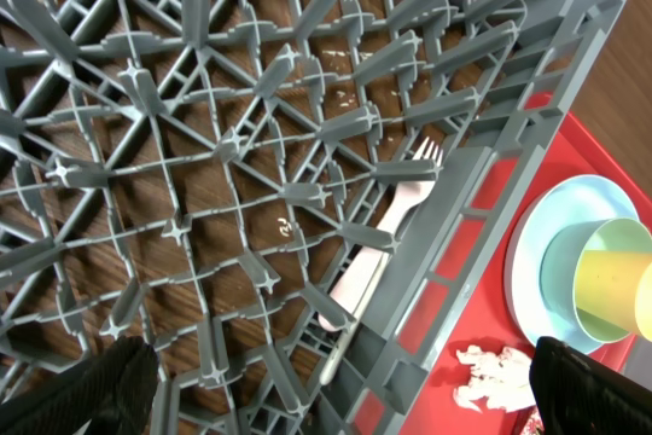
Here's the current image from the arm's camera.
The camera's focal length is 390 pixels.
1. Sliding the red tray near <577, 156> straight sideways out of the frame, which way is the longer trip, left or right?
Left
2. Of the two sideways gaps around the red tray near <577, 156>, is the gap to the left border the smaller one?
No
